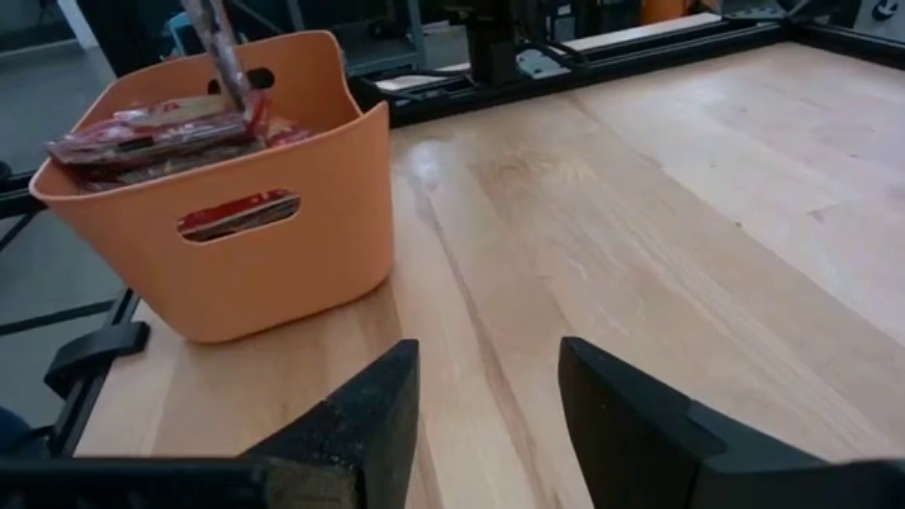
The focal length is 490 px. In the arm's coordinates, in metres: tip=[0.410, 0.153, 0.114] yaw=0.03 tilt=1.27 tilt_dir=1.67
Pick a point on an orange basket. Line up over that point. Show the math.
Orange basket: at (228, 226)
Spot straight below the gripper: below the image
Error right in the image ≈ -0.133 m
Error up in the image ≈ 0.141 m
Image right, in the arm's axes = (cos(yaw), sin(yaw)) = (cos(0.03), sin(0.03)) = (1.000, 0.030)
Image up, in the arm's axes = (-sin(yaw), cos(yaw)) = (-0.030, 1.000)
Move = error right × image right + error up × image up = -0.133 × (1.000, 0.030) + 0.141 × (-0.030, 1.000) = (-0.137, 0.137) m
New position = tip + move = (0.410, 0.153) + (-0.137, 0.137) = (0.273, 0.290) m
Distance to move = √((-0.137)² + 0.137²) = 0.194 m
Lined up before moving (within 0.02 m)? 0.194 ≥ 0.02, so no
